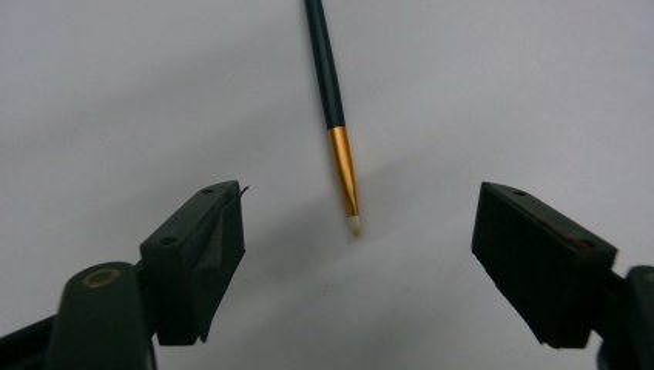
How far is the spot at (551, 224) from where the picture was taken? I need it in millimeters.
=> 72 mm
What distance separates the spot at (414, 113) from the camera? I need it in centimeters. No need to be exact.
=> 14 cm
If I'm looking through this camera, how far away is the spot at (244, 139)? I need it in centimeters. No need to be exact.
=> 14 cm
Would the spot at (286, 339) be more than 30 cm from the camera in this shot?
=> No
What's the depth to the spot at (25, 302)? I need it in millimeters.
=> 128 mm
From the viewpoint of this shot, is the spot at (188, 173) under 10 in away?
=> Yes
